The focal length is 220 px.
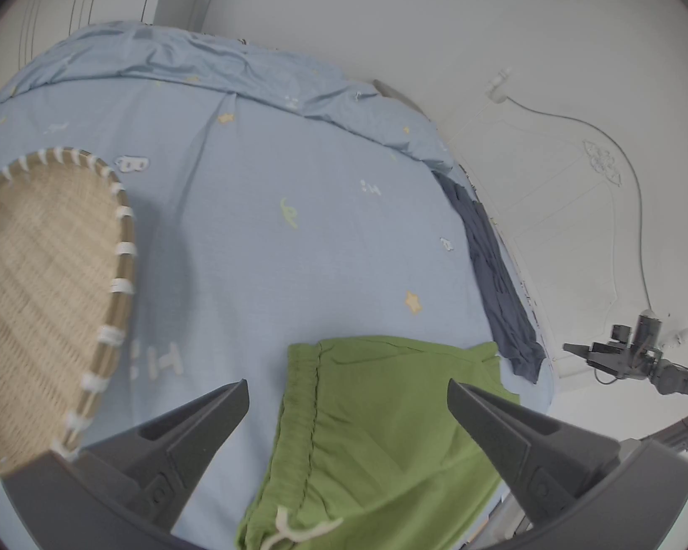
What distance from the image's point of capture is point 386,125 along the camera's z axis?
1.823 ft

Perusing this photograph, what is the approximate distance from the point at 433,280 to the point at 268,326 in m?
0.30

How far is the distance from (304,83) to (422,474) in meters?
0.75

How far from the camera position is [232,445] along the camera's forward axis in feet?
0.46

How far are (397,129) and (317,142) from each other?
32.3cm

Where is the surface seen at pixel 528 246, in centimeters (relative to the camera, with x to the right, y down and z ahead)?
(76.5, -12.4, 72.4)

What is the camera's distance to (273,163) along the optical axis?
0.31m

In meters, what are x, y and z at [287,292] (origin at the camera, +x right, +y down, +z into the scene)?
(-0.062, 0.019, 0.233)

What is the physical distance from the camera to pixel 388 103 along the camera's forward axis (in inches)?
24.14

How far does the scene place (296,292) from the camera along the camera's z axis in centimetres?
23.8

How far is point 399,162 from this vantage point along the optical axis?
22.40 inches

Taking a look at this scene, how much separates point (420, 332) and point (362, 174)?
32.8 centimetres

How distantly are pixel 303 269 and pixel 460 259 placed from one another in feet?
1.33

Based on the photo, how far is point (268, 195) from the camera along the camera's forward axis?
280 mm

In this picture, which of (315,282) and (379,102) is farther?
(379,102)

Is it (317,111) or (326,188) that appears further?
(317,111)

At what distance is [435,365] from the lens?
0.25m

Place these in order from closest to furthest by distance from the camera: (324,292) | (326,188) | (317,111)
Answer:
(324,292) < (326,188) < (317,111)

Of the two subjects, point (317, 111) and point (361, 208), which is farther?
point (317, 111)

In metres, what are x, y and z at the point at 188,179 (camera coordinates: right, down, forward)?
(-0.196, -0.121, 0.226)

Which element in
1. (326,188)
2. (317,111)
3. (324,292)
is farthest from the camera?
(317,111)

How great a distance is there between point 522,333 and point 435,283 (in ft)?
1.25

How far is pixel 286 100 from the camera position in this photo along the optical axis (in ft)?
1.32
